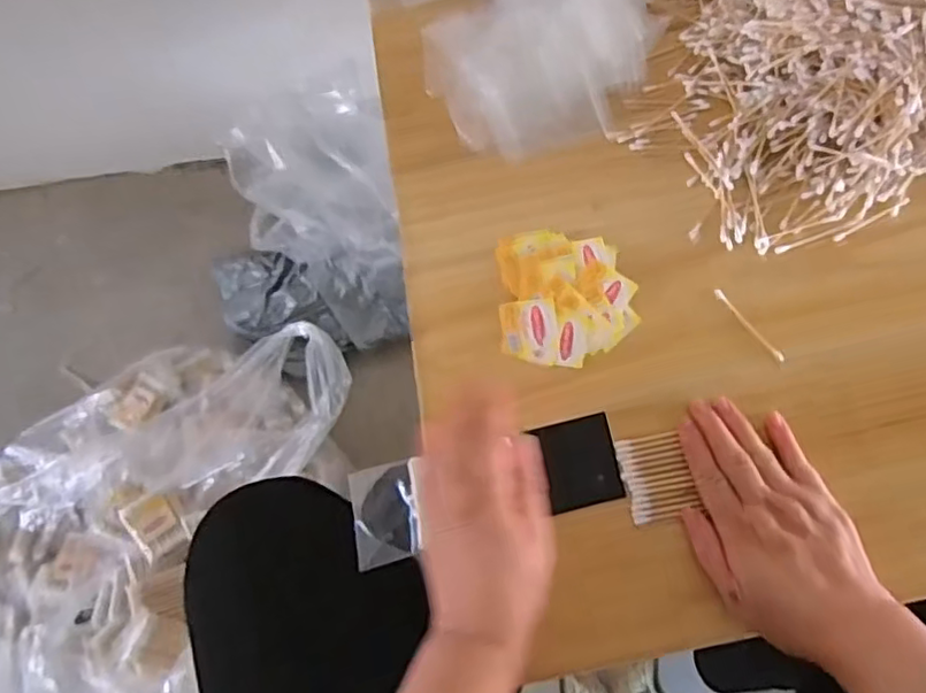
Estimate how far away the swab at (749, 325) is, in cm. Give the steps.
Edges: (713, 289), (784, 363)
Actual size ≈ 8.0 cm
Size in the image = √((784 - 713)² + (363 - 289)²) = 103 px
Focal length ≈ 680 px
Depth = focal length × actual size / size in the image = 680 × 8.0 / 103 = 52.8 cm
